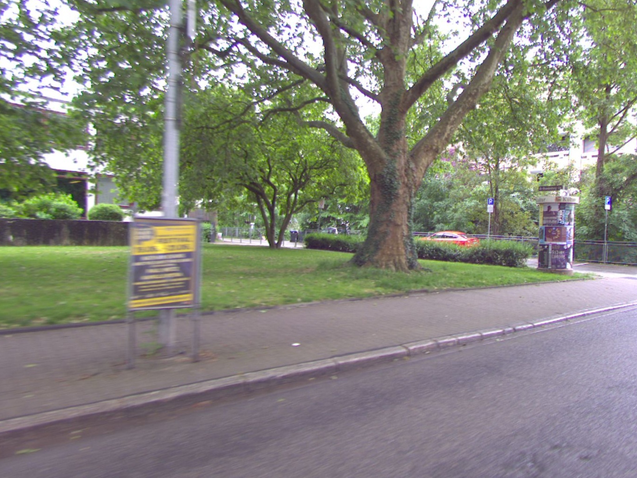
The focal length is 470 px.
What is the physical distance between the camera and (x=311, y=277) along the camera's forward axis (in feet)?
37.4

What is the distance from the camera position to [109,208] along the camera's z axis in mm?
25999

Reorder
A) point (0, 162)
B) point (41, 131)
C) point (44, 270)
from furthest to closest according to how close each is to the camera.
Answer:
1. point (0, 162)
2. point (41, 131)
3. point (44, 270)

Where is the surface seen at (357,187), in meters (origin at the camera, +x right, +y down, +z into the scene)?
(2.26, -2.81, 26.47)

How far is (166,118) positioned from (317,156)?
22866 millimetres

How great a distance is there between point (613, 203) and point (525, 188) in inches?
538

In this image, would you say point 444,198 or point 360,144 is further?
point 444,198

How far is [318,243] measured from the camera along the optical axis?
100ft

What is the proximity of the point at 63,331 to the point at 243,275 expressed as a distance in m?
5.73

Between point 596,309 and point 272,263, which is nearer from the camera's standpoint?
point 596,309

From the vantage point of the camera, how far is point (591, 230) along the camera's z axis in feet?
82.3

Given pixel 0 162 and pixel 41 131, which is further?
pixel 0 162

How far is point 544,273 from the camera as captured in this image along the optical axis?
15.1 m

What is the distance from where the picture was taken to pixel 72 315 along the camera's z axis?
22.7 ft

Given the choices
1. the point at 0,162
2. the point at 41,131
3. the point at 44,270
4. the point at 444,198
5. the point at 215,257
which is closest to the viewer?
the point at 44,270

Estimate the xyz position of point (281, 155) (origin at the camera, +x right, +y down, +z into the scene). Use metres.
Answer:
(-1.89, -4.24, 25.01)

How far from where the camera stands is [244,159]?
945 inches

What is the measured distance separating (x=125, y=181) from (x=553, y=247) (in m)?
16.2

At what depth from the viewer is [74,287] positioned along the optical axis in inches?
362

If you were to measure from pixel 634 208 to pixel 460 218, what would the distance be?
10.3 m

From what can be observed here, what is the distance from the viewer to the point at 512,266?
17.3 meters

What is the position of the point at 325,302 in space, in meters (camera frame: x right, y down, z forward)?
(0.15, 1.17, 8.96)

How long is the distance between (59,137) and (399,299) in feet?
32.9
